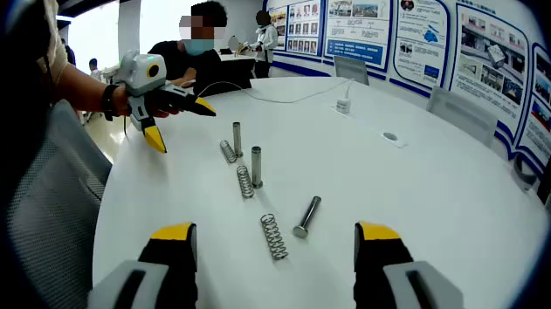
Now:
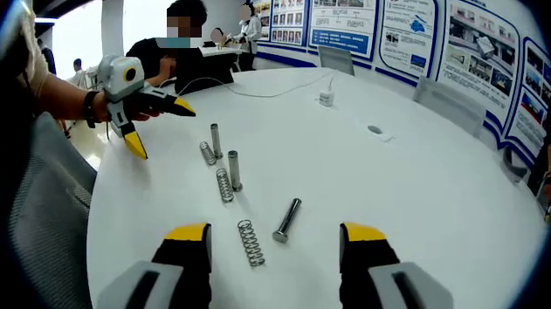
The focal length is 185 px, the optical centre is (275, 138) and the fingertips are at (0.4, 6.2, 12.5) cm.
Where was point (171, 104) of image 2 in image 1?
[192, 102]
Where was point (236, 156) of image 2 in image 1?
[259, 152]
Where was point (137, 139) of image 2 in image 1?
[157, 133]
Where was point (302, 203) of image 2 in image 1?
[321, 201]
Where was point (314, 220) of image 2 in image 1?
[333, 218]
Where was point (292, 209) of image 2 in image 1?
[313, 206]
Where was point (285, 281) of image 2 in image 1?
[304, 276]
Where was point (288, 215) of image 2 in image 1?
[308, 211]
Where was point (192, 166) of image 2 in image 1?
[211, 163]
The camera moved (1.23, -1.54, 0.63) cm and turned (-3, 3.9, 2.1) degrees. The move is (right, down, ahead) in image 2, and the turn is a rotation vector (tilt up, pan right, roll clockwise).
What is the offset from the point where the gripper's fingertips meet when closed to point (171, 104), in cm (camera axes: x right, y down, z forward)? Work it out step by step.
Same point in image 1: (192, 102)
Lens distortion: too large to triangulate
Estimated depth ≈ 27.6 cm
Right of the camera ≈ -17.8 cm
Down from the camera ≈ -5.9 cm
Offset = (right, down, depth) − fingertips = (-17.8, -5.9, 27.6) − (0.4, 6.2, 12.5) = (-18.2, -12.1, 15.1) cm
Would the fingertips close on that exact spot? no
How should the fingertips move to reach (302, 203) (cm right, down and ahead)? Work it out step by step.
Same point in image 1: (321, 201)
Lens distortion: small
Without the rotation = (321, 201) rotated by (3, -3.9, -2.1) degrees = (309, 188)
Disparity in y = 188 − 203 = -15 px
Pixels from centre = 188 − 138 = 50 px
Depth = (focal length × move down − pixels from centre × move ahead) / disparity = (185 × (-1.54) − 50 × 0.63) / (-15) = (-284.9 − 31.5) / (-15) = -316.4 / (-15) = 21.1 cm
Right of the camera ≈ 3.2 cm
Down from the camera ≈ 7.8 cm
Offset = (right, down, depth) − fingertips = (3.2, 7.8, 21.1) − (0.4, 6.2, 12.5) = (2.8, 1.6, 8.6) cm
Would the fingertips close on that exact spot? no
